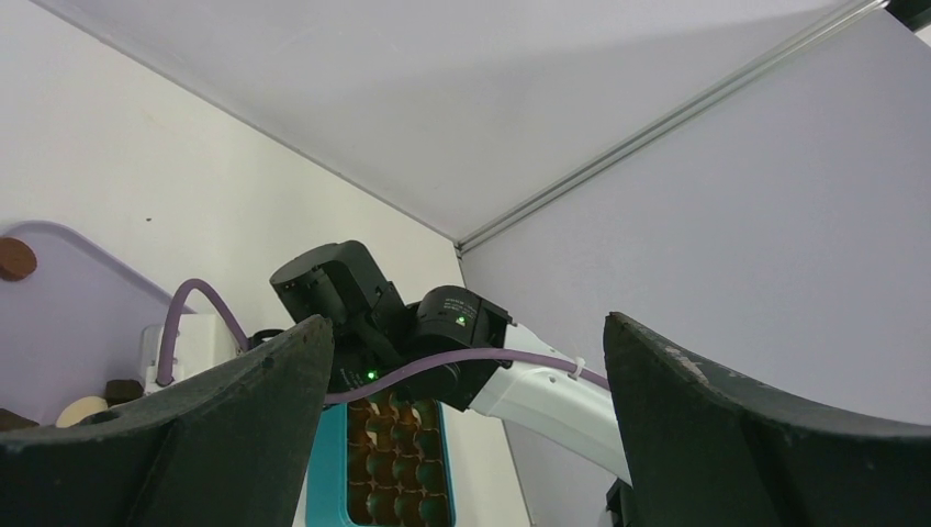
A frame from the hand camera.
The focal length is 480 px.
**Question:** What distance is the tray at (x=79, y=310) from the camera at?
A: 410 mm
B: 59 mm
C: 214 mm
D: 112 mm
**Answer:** A

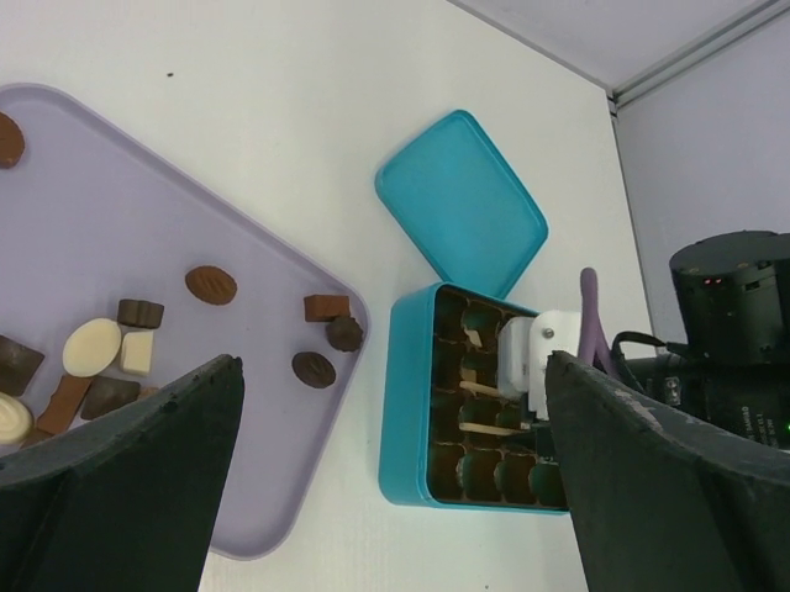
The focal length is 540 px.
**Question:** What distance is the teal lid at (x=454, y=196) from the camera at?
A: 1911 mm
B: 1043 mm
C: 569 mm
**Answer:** C

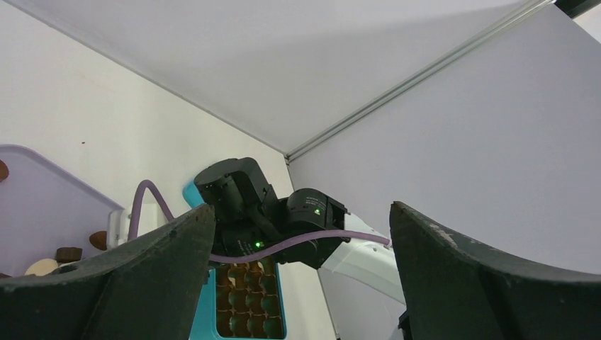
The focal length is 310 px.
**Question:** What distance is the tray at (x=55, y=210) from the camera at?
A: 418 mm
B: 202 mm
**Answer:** A

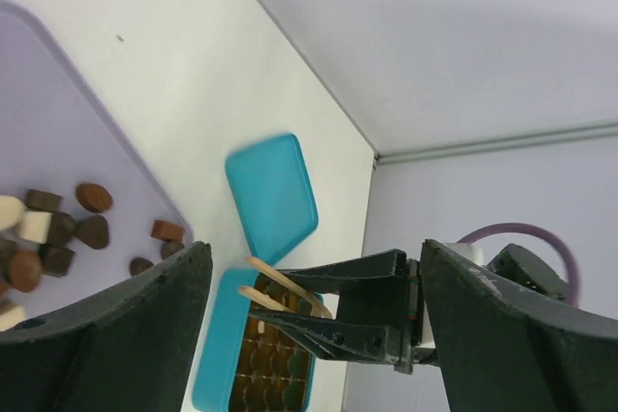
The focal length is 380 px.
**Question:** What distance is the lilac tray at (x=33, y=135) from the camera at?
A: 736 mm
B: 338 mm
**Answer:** B

